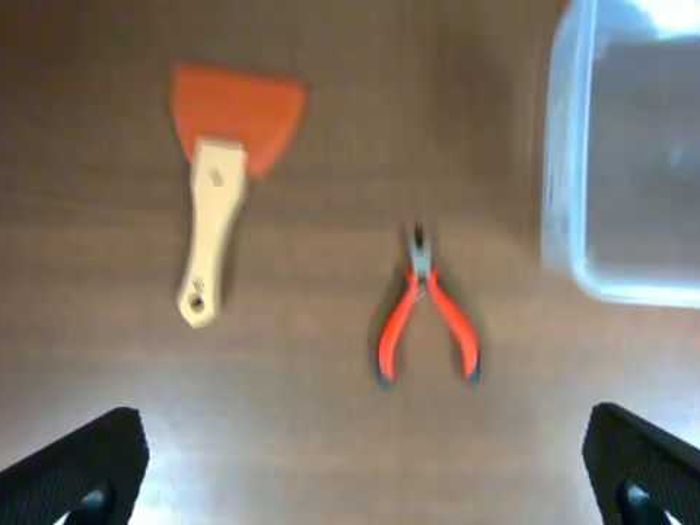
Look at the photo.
the spot at pixel [500, 219] distance from the spot at pixel [626, 458] (centimeters):
26
the spot at pixel [123, 309] depth (from camera) (centimeters):
36
viewer distance to the spot at pixel [175, 64] (centimeters):
35
depth order the spot at pixel [626, 458] vs the spot at pixel [164, 88] - farther:
spot at pixel [164, 88]
the spot at pixel [325, 187] distance from viewpoint (centimeters):
34
